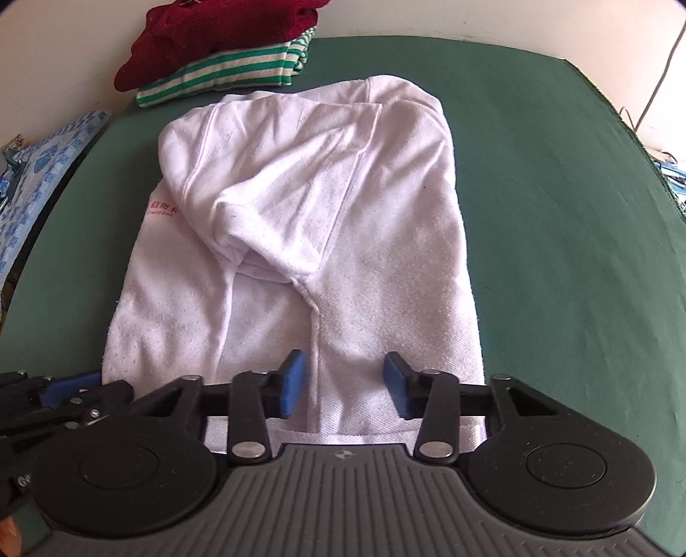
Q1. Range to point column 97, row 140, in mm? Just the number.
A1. 450

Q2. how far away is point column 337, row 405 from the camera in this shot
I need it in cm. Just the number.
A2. 15.2

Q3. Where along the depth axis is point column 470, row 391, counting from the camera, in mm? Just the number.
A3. 83

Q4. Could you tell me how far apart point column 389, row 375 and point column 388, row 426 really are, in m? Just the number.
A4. 0.038

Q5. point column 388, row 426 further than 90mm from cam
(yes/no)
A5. Yes.

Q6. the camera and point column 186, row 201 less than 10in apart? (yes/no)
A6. Yes.

